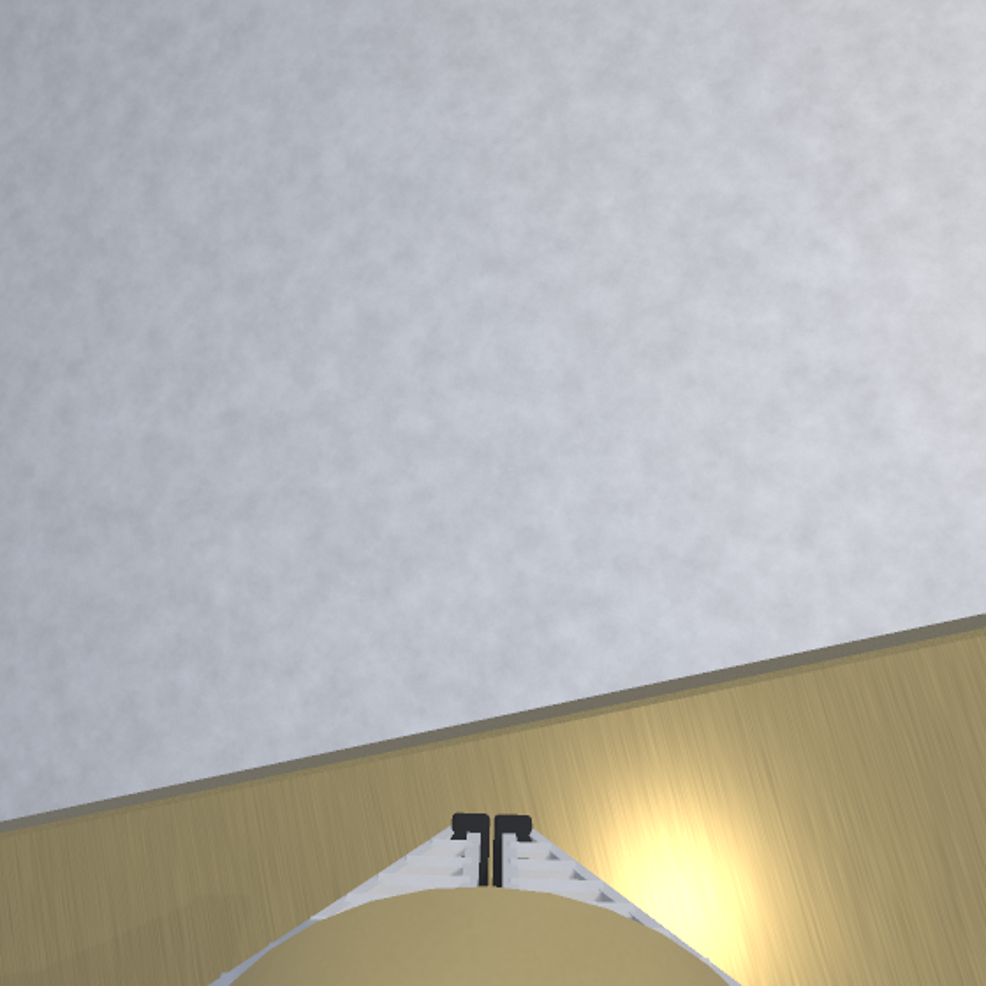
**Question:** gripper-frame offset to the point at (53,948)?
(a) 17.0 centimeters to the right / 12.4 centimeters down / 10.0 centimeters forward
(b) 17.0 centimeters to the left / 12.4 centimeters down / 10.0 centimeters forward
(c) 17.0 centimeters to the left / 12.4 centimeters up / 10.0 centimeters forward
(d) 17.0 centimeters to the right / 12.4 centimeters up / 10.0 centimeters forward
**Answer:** (b) 17.0 centimeters to the left / 12.4 centimeters down / 10.0 centimeters forward

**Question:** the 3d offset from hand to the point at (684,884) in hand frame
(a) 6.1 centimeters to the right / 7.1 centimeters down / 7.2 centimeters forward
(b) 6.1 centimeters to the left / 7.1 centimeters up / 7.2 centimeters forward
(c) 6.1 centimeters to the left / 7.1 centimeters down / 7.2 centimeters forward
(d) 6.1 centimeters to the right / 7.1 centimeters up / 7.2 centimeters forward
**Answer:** (a) 6.1 centimeters to the right / 7.1 centimeters down / 7.2 centimeters forward

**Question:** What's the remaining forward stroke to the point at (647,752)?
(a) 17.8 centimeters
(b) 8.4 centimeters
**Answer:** (b) 8.4 centimeters

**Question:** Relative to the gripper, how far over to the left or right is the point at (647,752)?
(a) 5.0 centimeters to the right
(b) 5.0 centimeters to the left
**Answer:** (a) 5.0 centimeters to the right

